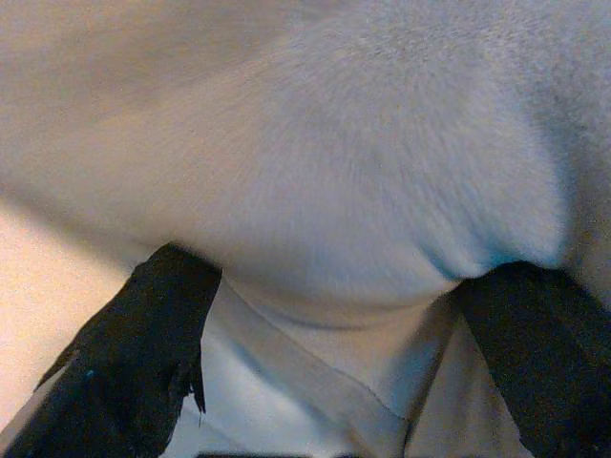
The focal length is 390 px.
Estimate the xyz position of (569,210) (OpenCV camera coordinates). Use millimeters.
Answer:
(44, -4, 66)

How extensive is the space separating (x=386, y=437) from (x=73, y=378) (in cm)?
8.6

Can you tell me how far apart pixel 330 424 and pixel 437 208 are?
0.076 metres

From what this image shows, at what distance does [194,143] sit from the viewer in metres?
0.071

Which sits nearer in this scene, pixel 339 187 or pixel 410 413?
pixel 339 187

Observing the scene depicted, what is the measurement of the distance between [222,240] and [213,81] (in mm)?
29

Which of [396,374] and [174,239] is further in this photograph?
[396,374]

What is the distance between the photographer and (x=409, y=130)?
6.3cm

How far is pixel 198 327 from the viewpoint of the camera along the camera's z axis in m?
0.078

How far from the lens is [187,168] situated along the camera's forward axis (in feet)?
0.239

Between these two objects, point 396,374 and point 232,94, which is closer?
point 232,94

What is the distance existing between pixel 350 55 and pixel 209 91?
0.025m

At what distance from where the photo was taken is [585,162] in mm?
62

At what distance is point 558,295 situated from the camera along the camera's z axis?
69mm

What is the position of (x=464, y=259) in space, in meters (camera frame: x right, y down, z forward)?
(0.029, 0.005, 0.074)

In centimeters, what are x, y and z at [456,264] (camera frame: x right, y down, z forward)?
(2.8, 0.6, 7.4)

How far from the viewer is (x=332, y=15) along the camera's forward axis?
61 millimetres

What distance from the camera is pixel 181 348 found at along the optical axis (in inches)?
2.91

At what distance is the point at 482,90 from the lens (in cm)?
6.0

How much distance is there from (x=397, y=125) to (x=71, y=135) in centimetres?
6.4

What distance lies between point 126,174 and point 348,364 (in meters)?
0.070
